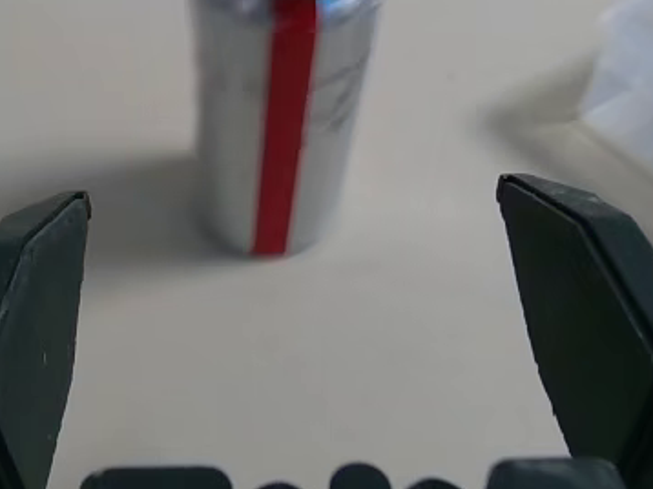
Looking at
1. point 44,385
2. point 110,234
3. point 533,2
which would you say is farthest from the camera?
point 533,2

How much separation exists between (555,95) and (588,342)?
0.231m

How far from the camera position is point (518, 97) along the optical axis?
30.5 cm

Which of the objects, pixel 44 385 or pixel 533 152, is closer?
pixel 44 385

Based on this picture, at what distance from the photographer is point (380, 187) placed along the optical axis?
0.864 ft

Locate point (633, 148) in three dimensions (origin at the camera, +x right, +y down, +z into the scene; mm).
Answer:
(120, -38, 297)

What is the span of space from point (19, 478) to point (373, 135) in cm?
21.4

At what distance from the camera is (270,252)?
9.26 inches

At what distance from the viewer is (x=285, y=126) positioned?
18.4 centimetres

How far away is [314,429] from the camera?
20.5 centimetres

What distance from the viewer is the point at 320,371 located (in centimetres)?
21.6

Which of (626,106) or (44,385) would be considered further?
(626,106)

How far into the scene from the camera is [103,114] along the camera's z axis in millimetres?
262

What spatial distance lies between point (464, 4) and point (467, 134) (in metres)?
0.089

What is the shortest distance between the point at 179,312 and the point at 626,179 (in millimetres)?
177

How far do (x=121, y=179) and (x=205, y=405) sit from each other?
0.288 ft

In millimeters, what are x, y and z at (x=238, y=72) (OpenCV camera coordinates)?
(-22, -42, 172)

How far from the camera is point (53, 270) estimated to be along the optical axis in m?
0.102

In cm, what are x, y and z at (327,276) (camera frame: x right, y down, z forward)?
(0.0, 1.0, 23.6)

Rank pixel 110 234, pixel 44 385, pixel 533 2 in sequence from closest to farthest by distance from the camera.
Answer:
pixel 44 385, pixel 110 234, pixel 533 2

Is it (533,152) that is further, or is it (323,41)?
(533,152)

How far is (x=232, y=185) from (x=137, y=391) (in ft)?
0.211

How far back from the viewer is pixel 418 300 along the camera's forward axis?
23.7cm
